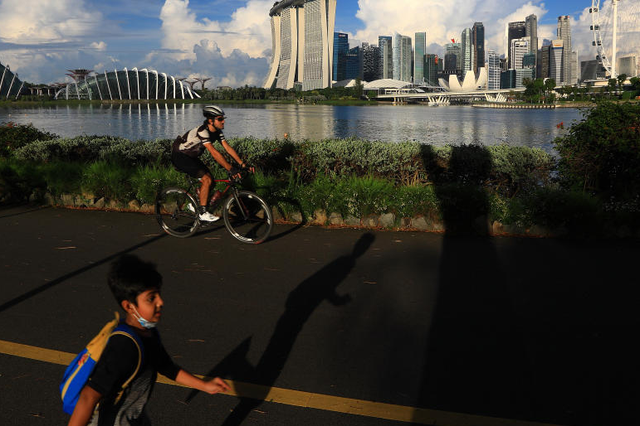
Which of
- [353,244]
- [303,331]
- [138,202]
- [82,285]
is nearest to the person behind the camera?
[303,331]

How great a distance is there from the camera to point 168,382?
12.5 feet

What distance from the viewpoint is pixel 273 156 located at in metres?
10.7

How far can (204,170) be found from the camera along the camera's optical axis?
8154 millimetres

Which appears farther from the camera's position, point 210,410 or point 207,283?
point 207,283

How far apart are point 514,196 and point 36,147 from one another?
31.5ft

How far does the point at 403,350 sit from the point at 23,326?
2.94 metres

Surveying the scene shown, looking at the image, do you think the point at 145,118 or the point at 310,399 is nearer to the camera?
the point at 310,399

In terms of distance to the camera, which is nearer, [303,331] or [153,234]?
[303,331]

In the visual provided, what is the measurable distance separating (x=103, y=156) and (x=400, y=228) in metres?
6.96

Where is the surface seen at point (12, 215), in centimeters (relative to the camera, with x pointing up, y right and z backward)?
(-5, -495, -957)

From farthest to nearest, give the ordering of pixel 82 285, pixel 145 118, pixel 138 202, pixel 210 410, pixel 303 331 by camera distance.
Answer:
1. pixel 145 118
2. pixel 138 202
3. pixel 82 285
4. pixel 303 331
5. pixel 210 410

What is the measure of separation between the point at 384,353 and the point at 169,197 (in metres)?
5.10

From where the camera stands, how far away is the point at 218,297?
5.43 metres

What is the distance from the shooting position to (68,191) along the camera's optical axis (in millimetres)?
10290

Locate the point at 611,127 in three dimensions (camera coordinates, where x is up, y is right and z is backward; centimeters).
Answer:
(125, 424, -885)

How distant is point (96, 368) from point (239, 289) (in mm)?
3575

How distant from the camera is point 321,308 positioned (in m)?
5.13

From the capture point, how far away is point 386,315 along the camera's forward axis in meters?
4.97

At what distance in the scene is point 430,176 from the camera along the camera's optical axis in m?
10.0

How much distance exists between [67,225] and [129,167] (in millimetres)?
2963

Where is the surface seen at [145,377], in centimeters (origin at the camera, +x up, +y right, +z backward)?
(-63, -66, -226)

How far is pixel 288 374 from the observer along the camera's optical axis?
3.88 metres
